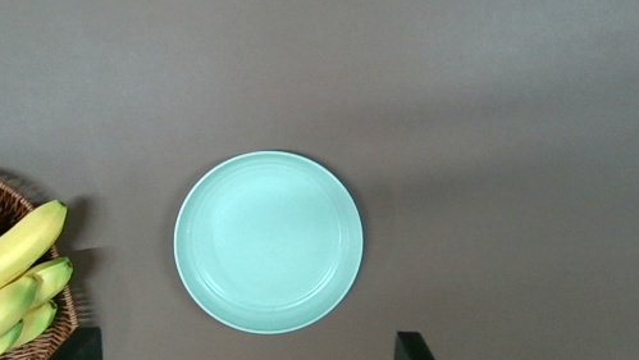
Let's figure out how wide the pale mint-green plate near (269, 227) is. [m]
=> 0.200 m
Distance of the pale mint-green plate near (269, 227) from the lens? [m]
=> 0.540 m
